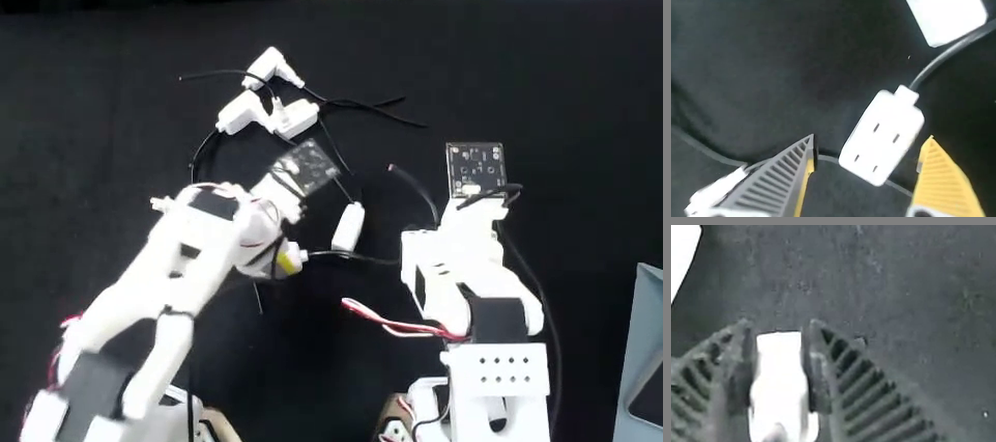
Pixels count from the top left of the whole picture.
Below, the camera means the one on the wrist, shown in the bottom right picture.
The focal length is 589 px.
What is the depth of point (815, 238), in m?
0.22
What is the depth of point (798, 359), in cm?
12.5
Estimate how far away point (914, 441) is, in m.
0.09
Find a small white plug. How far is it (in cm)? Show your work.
Position in the image: (780, 399)
Opposite edges: (749, 402), (807, 397)
Size in the image = √((807 - 749)² + (402 - 397)²) = 58 px
True size ≈ 1.2 cm
Distance = focal length · true size / size in the image = 589 · 1.2 / 58 = 12.2 cm
